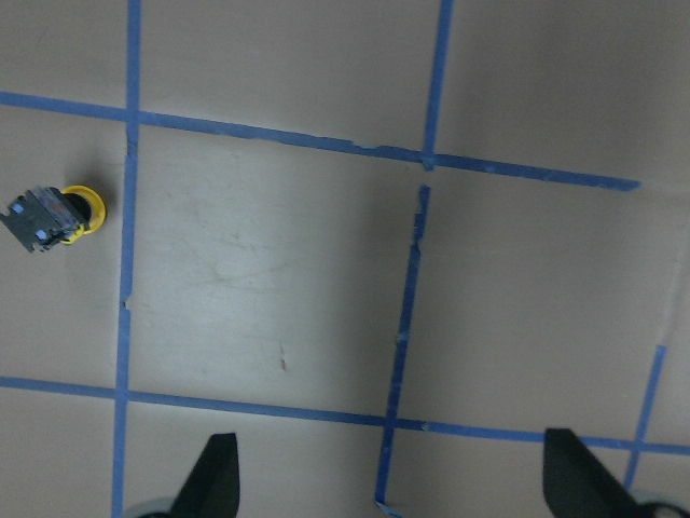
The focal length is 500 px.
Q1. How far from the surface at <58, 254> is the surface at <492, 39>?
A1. 0.396 m

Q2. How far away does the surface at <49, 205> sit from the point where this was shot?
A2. 0.344 m

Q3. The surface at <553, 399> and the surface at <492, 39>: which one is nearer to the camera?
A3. The surface at <492, 39>

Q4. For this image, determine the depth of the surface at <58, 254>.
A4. 0.417 m

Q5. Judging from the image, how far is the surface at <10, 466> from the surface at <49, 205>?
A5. 0.270 m

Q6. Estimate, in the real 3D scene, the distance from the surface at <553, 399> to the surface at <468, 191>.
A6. 0.214 m

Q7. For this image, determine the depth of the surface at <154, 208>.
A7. 0.413 m

